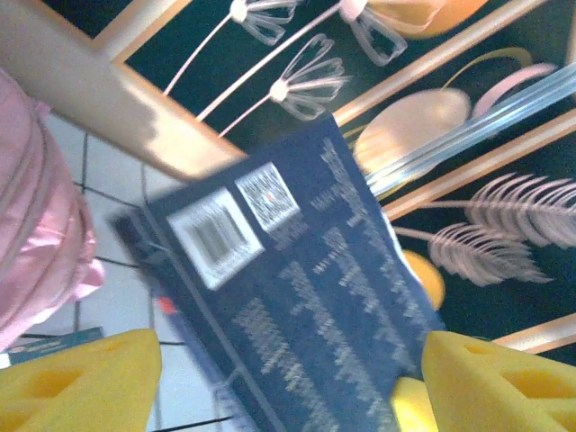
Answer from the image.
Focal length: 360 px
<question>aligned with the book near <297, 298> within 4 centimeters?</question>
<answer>yes</answer>
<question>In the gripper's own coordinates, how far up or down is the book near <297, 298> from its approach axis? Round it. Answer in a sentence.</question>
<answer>It's 3 centimeters down in the gripper's frame.</answer>
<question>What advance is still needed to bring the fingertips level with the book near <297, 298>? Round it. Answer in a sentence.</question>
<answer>That'd be 5 centimeters.</answer>
